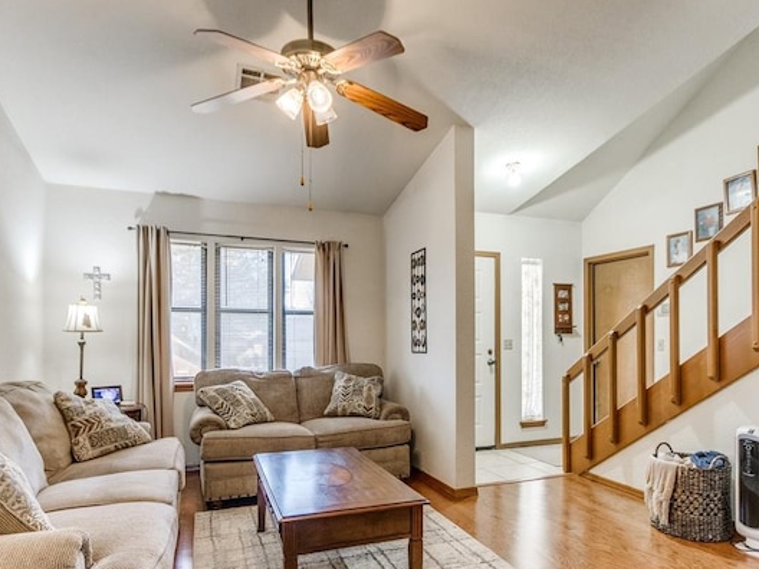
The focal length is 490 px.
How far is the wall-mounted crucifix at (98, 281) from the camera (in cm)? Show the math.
Endpoints: (97, 265), (97, 300)
Real size ≈ 30.8 cm
Apparent size = 300 - 265 = 35 px
Depth = focal length * real size / apparent size = 490 * 30.8 / 35 = 431.2 cm
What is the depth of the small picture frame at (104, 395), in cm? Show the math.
Endpoints: (90, 395), (122, 395)
Real size ≈ 27.5 cm
Apparent size = 122 - 90 = 32 px
Depth = focal length * real size / apparent size = 490 * 27.5 / 32 = 421.1 cm
